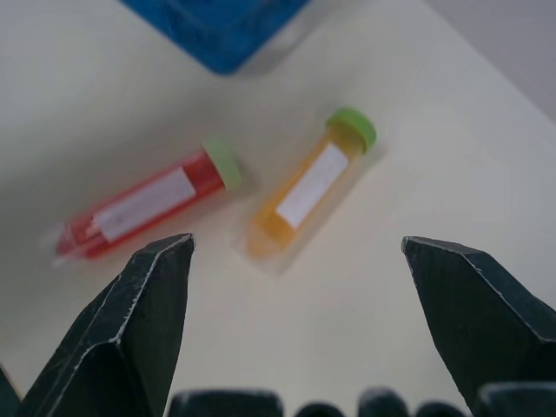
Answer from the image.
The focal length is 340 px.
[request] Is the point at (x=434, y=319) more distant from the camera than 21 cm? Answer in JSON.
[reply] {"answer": false}
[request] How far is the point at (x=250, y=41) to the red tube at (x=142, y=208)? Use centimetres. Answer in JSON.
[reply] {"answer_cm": 15.4}
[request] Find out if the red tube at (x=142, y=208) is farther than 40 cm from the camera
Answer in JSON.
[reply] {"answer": false}
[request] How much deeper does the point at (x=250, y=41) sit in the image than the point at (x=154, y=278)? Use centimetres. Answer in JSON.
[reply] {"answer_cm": 19.0}
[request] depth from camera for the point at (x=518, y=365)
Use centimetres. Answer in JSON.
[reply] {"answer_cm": 6.0}
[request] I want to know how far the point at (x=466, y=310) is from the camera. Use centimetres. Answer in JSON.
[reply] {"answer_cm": 7.3}
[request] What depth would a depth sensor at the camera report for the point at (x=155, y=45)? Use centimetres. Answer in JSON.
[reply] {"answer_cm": 25.6}
